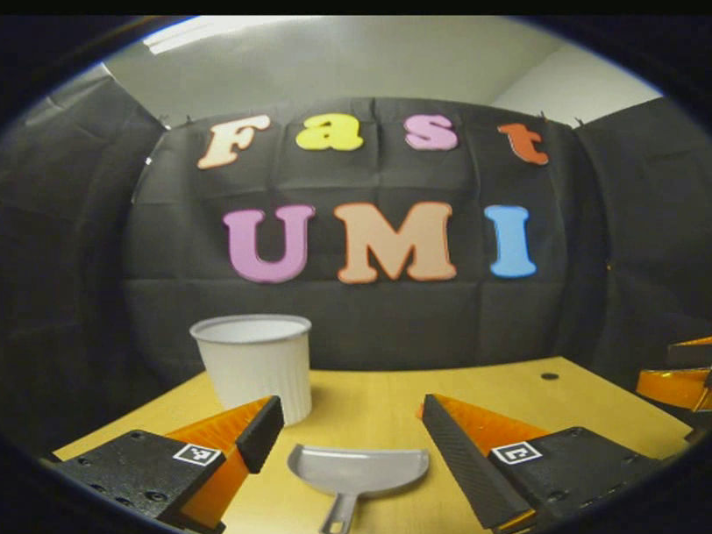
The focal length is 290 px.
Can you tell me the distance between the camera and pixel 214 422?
0.097 metres

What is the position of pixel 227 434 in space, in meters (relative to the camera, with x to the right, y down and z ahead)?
(-0.055, 0.079, 0.090)

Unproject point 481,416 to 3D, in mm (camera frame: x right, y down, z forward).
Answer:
(61, 80, 107)

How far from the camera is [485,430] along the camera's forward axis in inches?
3.73

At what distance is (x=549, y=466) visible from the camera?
4.9 cm

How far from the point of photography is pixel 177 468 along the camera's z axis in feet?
0.166

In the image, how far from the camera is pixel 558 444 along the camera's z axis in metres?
0.058

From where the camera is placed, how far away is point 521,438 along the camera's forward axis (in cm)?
8.0

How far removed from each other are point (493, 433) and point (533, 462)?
39 mm

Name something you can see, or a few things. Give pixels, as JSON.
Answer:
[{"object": "dustpan", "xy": [357, 473]}, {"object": "table", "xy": [582, 407]}, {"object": "garbage bin", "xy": [256, 361]}]

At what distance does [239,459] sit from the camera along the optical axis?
81 mm

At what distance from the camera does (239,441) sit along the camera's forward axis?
86 mm
